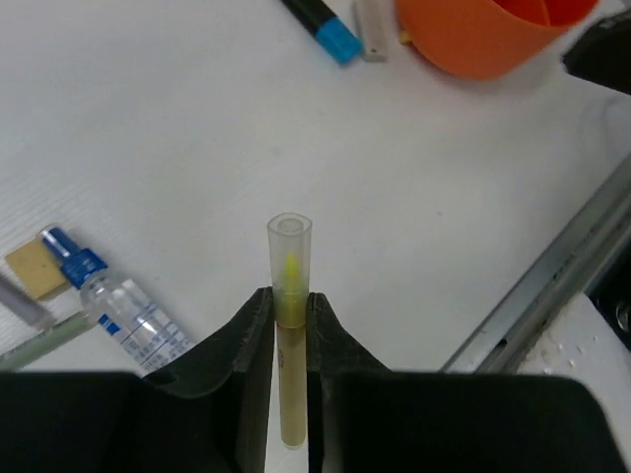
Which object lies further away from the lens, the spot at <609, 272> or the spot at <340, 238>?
spot at <609, 272>

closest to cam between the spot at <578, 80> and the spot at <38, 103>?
spot at <38, 103>

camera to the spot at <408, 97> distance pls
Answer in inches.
14.8

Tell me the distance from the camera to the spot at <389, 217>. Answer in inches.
13.7

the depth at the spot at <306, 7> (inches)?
13.6

